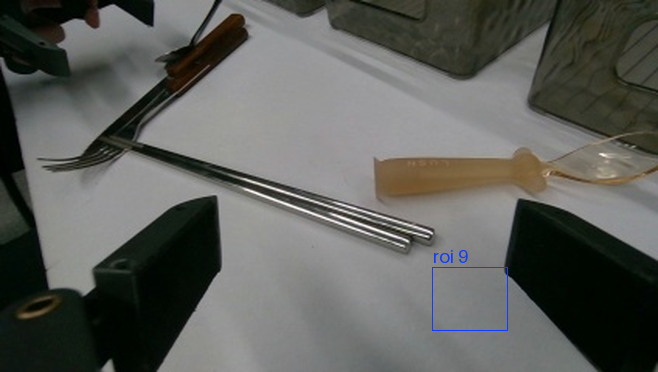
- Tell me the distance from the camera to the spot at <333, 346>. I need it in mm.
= 133
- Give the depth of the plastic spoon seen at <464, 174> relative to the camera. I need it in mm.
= 163
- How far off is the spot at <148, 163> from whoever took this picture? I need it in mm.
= 227
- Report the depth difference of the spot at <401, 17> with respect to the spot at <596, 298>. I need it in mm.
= 163
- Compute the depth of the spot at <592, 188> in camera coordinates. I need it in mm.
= 156
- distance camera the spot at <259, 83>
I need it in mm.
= 266
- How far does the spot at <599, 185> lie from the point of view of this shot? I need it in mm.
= 156
